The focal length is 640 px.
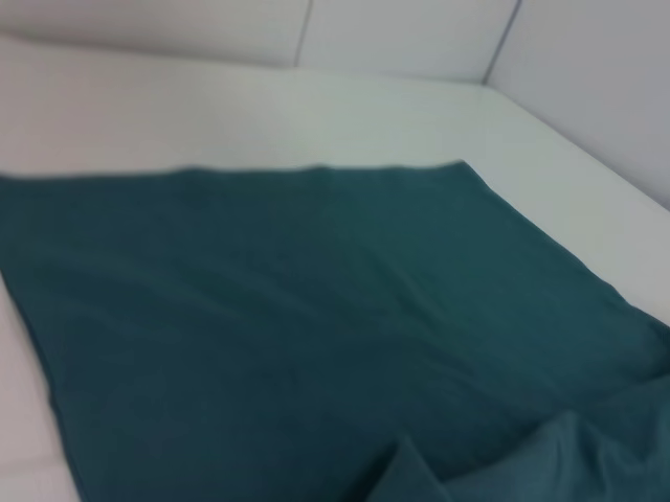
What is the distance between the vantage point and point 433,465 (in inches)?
14.74

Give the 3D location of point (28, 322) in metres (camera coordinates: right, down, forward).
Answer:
(-0.172, 0.039, 0.371)

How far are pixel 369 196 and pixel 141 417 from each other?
0.35 metres

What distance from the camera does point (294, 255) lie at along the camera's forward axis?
50.6cm

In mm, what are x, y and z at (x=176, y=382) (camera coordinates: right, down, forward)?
(-87, 73, 368)

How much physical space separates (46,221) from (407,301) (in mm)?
271

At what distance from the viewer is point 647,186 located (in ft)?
2.88

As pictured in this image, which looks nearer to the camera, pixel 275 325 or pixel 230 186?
pixel 275 325

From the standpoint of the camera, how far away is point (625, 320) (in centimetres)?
57.4

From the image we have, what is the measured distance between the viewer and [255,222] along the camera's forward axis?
527 millimetres

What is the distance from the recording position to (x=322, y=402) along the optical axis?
389 mm

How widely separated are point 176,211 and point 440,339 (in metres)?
0.23

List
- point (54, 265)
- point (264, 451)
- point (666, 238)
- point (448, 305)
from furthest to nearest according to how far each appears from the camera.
point (666, 238)
point (448, 305)
point (54, 265)
point (264, 451)

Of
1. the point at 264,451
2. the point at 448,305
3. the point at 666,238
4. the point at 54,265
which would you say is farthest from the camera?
the point at 666,238

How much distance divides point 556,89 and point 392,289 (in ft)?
2.06

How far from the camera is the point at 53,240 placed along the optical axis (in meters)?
0.44

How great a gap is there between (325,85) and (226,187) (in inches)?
13.44

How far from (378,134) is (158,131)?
0.27 meters

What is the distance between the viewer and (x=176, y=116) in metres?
0.64

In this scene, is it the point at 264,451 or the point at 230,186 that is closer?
the point at 264,451

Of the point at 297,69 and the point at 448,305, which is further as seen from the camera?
the point at 297,69

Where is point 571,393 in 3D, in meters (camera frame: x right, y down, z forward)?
(0.177, 0.101, 0.468)

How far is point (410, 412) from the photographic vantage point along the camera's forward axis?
0.40 metres
